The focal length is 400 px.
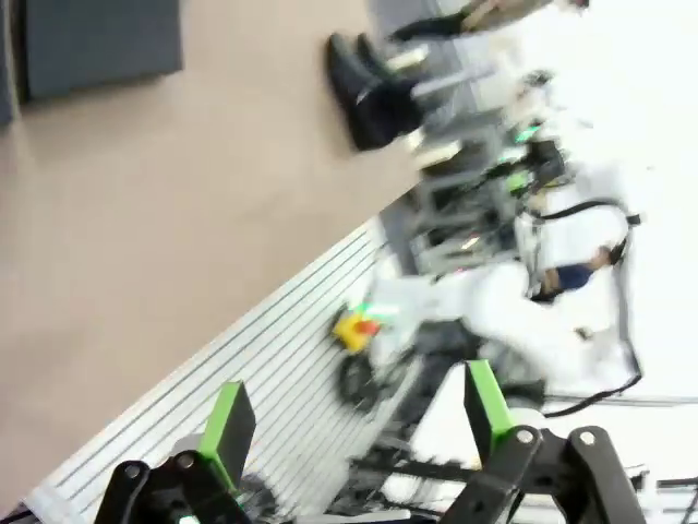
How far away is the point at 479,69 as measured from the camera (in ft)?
7.117

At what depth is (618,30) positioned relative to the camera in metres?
2.355

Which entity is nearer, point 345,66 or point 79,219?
point 79,219

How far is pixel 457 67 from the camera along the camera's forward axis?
135.85 inches

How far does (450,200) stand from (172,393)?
2.447m

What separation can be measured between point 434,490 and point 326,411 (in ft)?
1.565

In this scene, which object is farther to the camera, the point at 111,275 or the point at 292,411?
the point at 292,411

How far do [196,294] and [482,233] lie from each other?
8.305ft

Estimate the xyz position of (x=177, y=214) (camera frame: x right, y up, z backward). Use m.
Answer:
(-0.236, 0.074, -0.505)

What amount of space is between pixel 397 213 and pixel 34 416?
254.0 cm

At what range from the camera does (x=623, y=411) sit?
2.184 meters

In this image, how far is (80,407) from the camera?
37.1 cm

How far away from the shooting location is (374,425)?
3.504ft

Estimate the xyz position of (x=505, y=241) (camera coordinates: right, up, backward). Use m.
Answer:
(1.105, 0.191, -2.664)

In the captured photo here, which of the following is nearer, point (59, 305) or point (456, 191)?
point (59, 305)

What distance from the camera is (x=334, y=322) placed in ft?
3.169

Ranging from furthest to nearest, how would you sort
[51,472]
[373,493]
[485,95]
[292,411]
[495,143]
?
1. [485,95]
2. [495,143]
3. [373,493]
4. [292,411]
5. [51,472]

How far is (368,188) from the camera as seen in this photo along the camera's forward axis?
87.5 centimetres

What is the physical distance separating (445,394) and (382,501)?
1.330 feet

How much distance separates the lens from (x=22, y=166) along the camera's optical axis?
0.329m

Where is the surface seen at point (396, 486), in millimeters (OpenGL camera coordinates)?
(129, -598, -975)

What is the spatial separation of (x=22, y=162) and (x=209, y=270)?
303 mm

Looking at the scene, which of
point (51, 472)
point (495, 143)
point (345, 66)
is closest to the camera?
point (51, 472)
